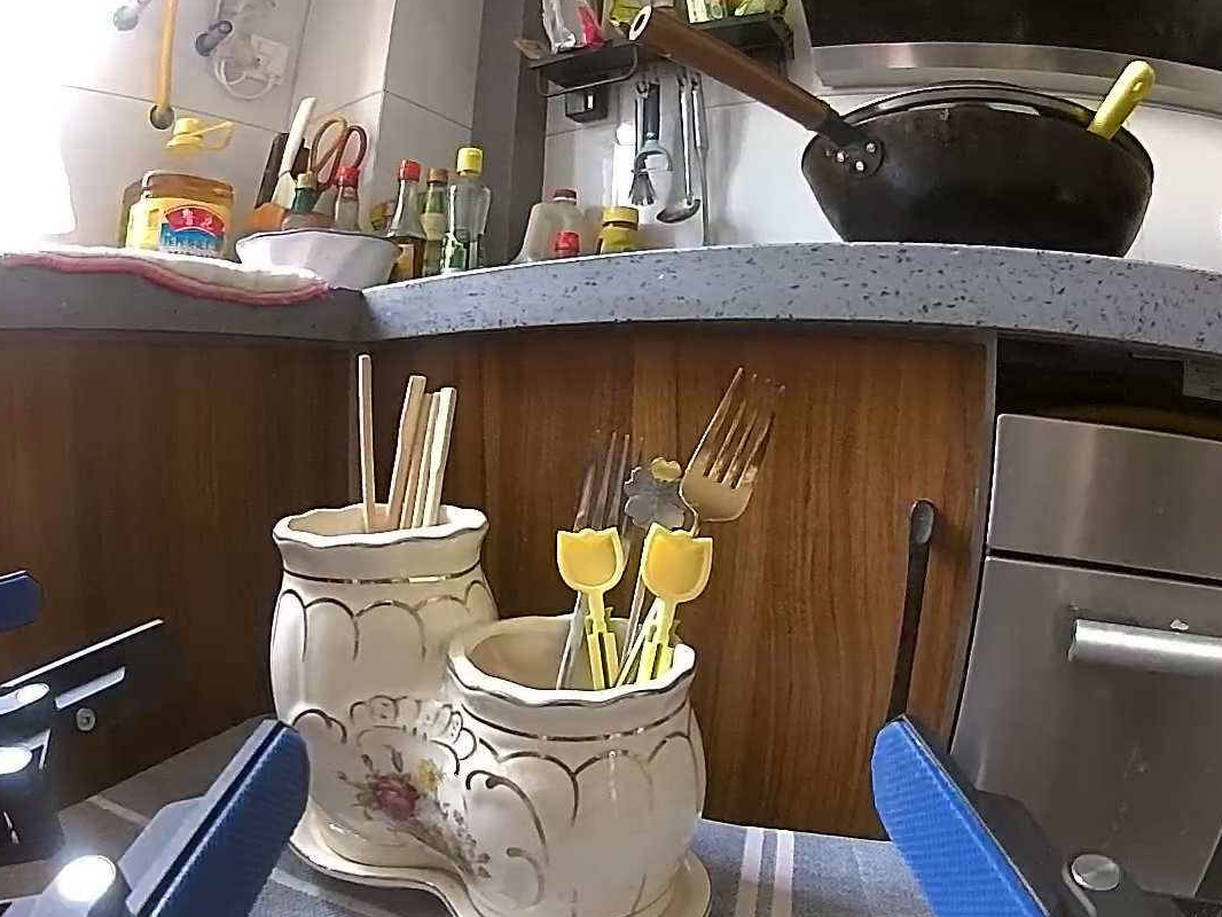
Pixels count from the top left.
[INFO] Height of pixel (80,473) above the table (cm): 15.9
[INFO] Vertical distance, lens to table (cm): 19.5
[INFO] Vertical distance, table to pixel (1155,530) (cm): 15.2
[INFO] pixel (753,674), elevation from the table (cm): 3.8
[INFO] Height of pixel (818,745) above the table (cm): 0.0
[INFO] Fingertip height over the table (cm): 13.5
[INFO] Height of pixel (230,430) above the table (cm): 17.8
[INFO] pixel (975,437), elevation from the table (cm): 18.9
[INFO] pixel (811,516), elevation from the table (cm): 13.7
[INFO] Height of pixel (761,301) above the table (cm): 25.4
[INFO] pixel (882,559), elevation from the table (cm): 11.8
